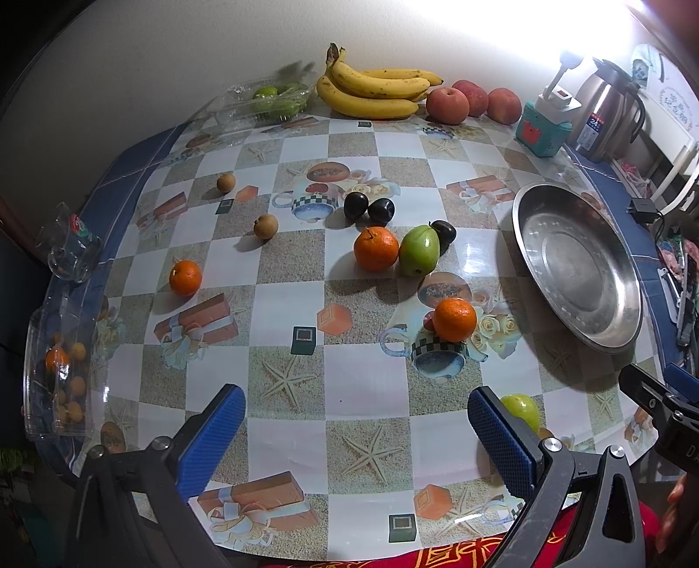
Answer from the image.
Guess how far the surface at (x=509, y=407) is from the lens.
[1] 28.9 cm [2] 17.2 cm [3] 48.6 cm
2
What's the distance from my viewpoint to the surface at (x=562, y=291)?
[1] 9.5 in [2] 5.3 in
1
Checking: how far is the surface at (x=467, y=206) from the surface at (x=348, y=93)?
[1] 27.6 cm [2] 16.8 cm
1
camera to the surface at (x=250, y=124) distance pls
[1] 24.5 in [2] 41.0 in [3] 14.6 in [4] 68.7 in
3
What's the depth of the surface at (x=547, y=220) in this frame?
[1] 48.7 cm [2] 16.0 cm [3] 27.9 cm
3
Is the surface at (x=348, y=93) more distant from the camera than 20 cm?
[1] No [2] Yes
2
